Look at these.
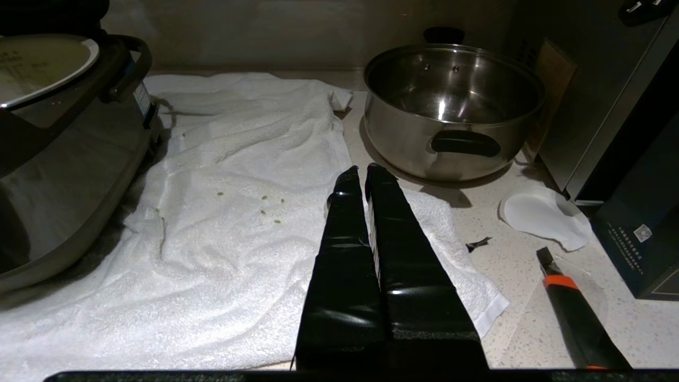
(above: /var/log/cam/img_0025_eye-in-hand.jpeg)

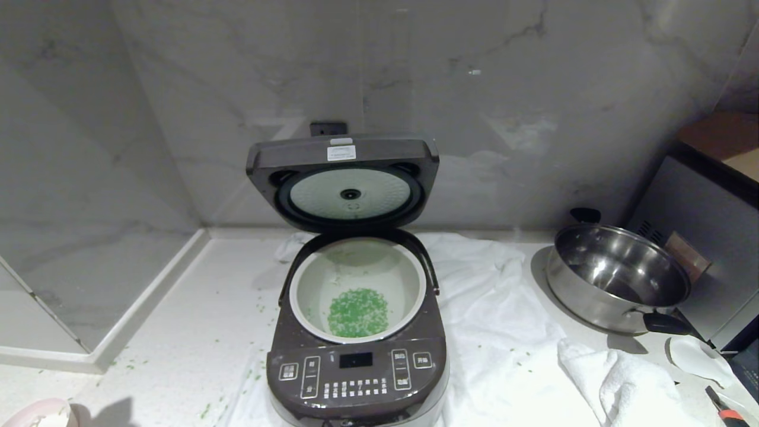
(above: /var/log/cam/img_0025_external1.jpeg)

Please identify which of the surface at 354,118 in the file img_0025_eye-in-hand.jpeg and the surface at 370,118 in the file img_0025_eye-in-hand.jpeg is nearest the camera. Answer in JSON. {"result": "surface at 370,118 in the file img_0025_eye-in-hand.jpeg"}
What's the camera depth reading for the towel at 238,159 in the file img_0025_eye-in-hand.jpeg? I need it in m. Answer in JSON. {"result_m": 0.514}
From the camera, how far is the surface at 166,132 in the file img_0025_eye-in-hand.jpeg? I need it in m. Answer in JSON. {"result_m": 0.560}
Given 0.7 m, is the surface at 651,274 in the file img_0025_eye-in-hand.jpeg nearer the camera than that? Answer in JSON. {"result": true}
